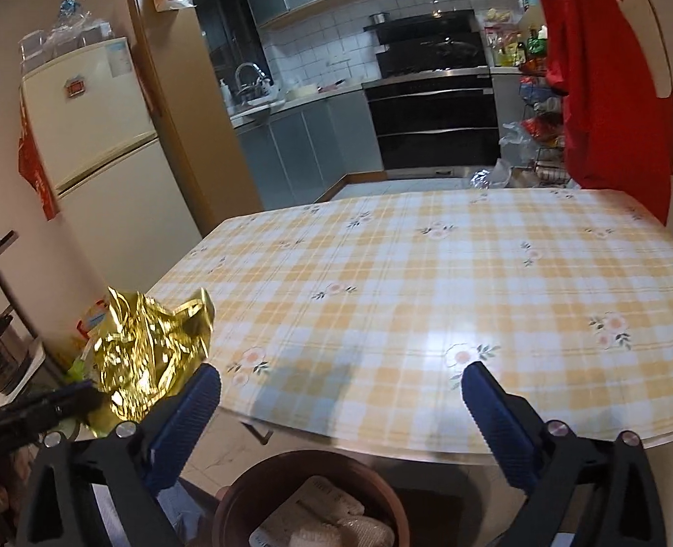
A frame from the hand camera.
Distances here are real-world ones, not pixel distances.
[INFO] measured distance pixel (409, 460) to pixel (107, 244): 1.11 m
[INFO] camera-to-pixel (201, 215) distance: 1.19 m
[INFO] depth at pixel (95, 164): 0.75 m
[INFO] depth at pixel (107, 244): 0.85 m
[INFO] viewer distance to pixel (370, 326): 0.38 m
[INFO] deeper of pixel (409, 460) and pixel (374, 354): pixel (374, 354)
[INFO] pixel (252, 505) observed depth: 0.33 m
